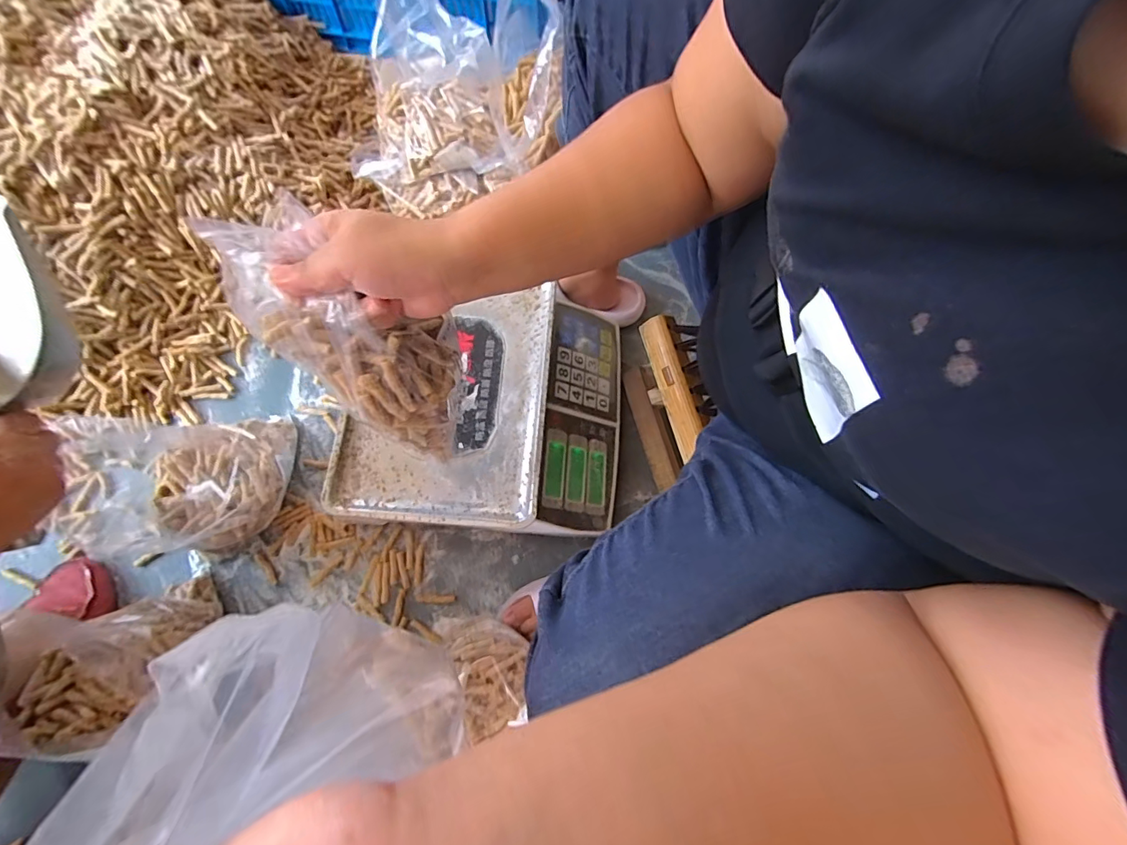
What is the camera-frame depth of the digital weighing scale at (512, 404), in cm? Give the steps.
Edges: (338, 421), (621, 421)
Actual size across the line of sight ≈ 37.9 cm
Size in the image = 621 - 338 = 283 px
Focal length ≈ 480 px
Depth = focal length · actual size / size in the image = 480 · 37.9 / 283 = 64.3 cm
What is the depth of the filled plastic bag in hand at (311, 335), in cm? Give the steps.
Edges: (187, 219), (453, 435)
Actual size across the line of sight ≈ 24.9 cm
Size in the image = √((453 - 187)² + (435 - 219)²) = 343 px
Depth = focal length · actual size / size in the image = 480 · 24.9 / 343 = 34.8 cm
